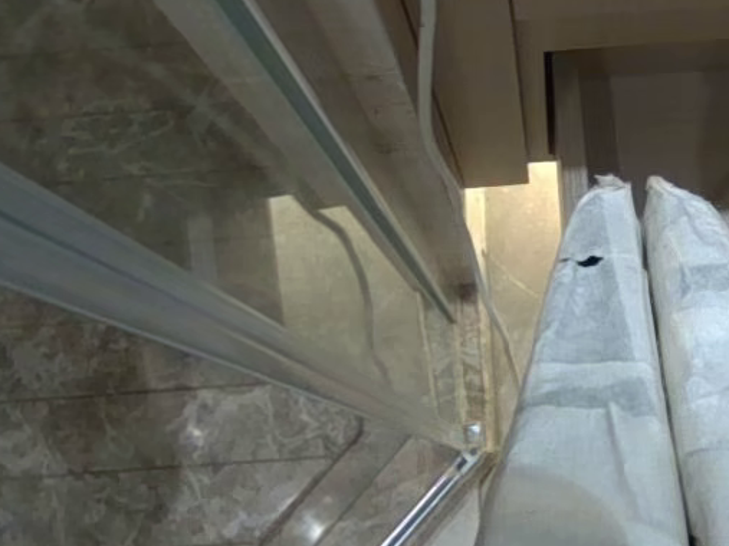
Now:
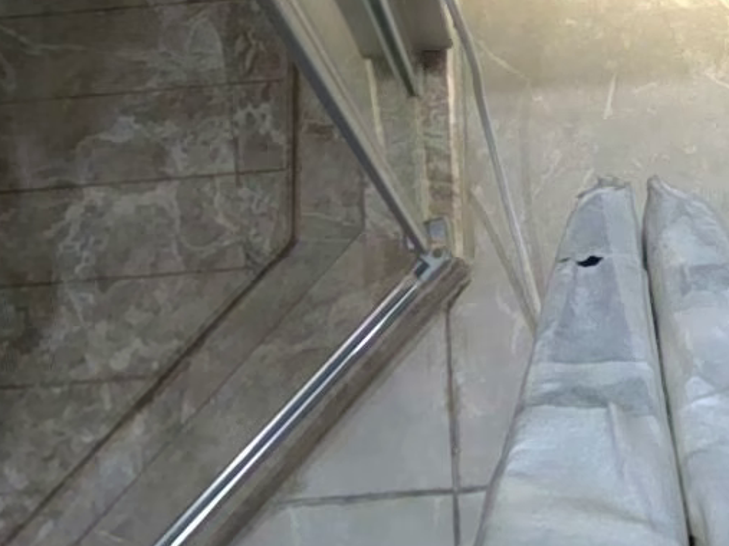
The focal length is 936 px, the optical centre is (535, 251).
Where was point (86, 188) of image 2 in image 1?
[199, 390]
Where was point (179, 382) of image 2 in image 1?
[275, 544]
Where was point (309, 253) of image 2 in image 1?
[372, 441]
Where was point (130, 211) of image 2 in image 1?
[234, 409]
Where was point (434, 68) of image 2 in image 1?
[469, 299]
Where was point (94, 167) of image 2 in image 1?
[204, 372]
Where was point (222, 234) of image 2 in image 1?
[305, 429]
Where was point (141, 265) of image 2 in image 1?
[244, 452]
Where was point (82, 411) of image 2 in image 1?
out of view
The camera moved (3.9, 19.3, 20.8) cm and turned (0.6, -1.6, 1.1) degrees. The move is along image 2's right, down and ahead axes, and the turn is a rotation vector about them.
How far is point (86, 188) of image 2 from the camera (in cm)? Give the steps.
Same point in image 1: (199, 390)
Lens distortion: small
Without the rotation = (199, 390) rotated by (-0.6, 1.6, -1.1) degrees = (230, 405)
Parallax in y = 405 - 188 = 217 px
Pixels from centre = 405 - 251 = 154 px
Depth = (focal length · move down - pixels from centre · move ahead) / parallax = (936 · 19.3 - 154 · 20.8) / 217 = (18064.8 - 3203.2) / 217 = 14861.6 / 217 = 68.5 cm
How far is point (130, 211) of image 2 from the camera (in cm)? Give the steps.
Same point in image 1: (234, 409)
Lens distortion: small
Without the rotation = (234, 409) rotated by (-0.6, 1.6, -1.1) degrees = (265, 423)
Parallax in y = 423 - 211 = 212 px
Pixels from centre = 423 - 251 = 172 px
Depth = (focal length · move down - pixels from centre · move ahead) / parallax = (936 · 19.3 - 172 · 20.8) / 212 = (18064.8 - 3577.6) / 212 = 14487.2 / 212 = 68.3 cm
